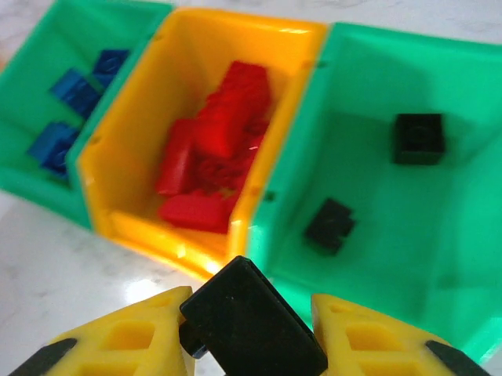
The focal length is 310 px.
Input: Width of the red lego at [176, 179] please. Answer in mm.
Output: 24
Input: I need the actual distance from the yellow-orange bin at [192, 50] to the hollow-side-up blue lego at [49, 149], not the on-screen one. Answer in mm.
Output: 149
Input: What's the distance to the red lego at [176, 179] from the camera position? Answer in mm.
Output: 227
